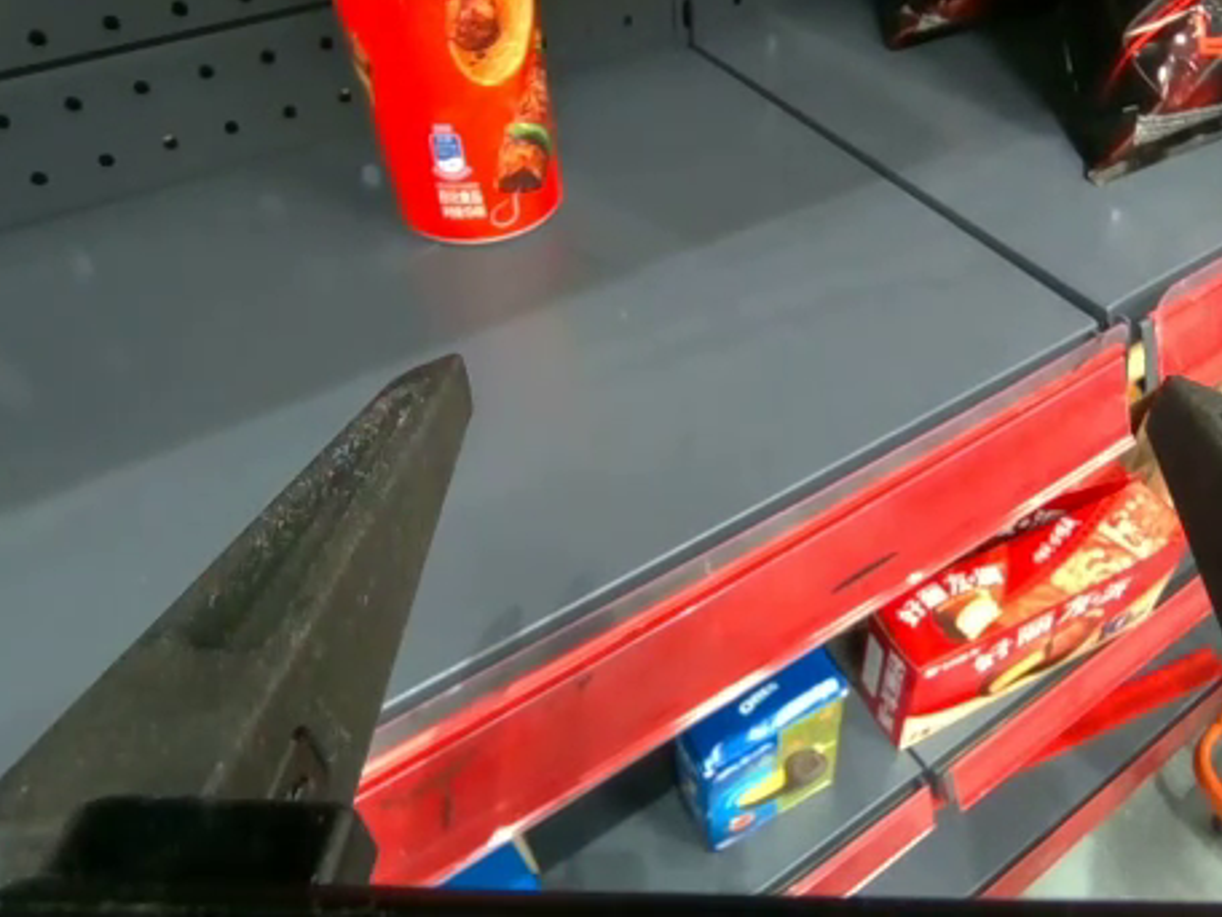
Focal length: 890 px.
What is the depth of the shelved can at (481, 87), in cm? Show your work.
Actual size ≈ 6.0 cm
Endpoints: (371, 102), (546, 79)
Size in the image = √((546 - 371)² + (102 - 79)²) = 177 px
Distance = focal length × actual size / size in the image = 890 × 6.0 / 177 = 30.2 cm
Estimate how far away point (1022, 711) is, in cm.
65.4
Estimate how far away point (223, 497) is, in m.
0.254
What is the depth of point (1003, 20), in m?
0.481
